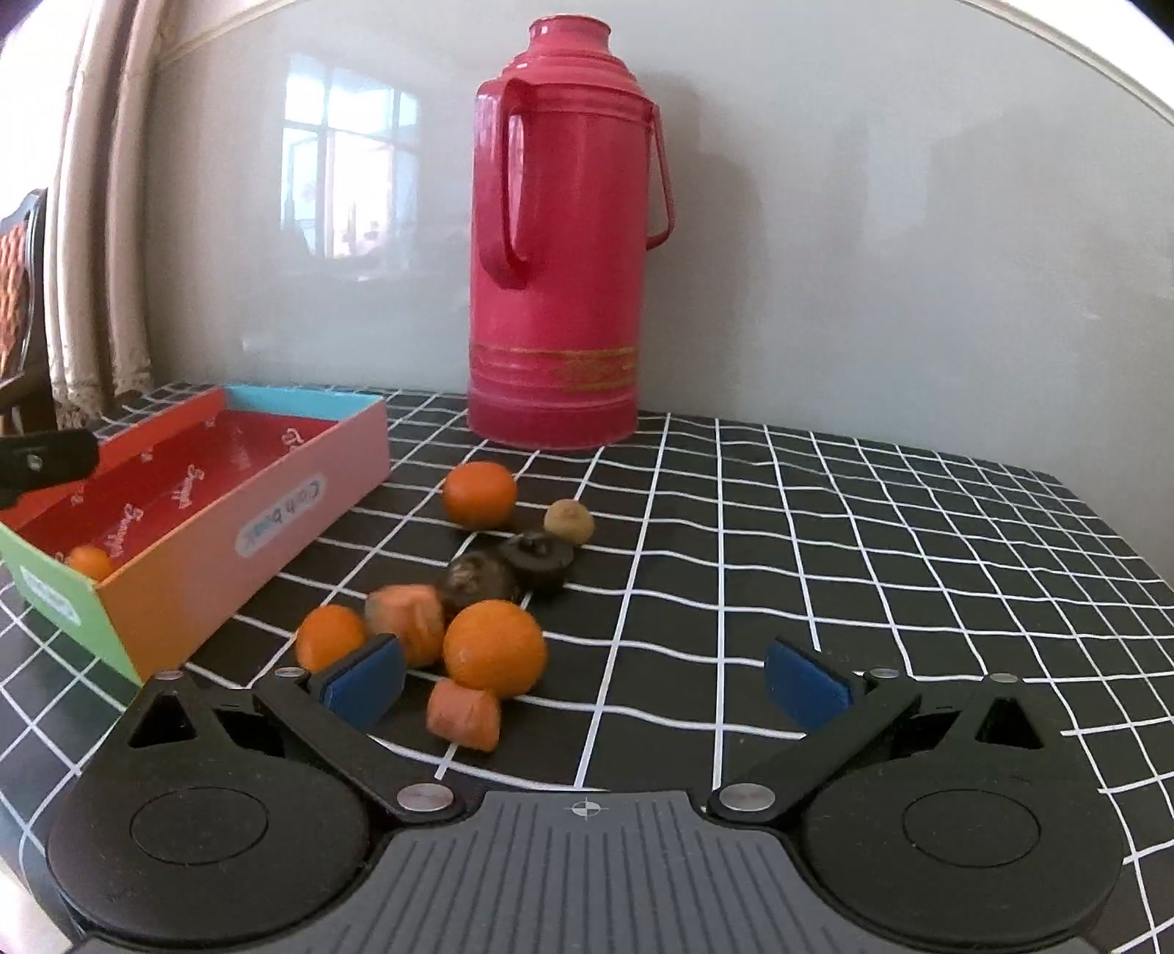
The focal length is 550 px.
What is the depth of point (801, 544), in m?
0.317
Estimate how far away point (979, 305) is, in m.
0.431
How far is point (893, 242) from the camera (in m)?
0.431
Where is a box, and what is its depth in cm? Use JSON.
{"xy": [181, 475], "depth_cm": 34.1}
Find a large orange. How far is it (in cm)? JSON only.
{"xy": [495, 647], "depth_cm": 19.0}
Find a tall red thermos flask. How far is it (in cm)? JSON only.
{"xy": [564, 133], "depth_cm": 32.3}
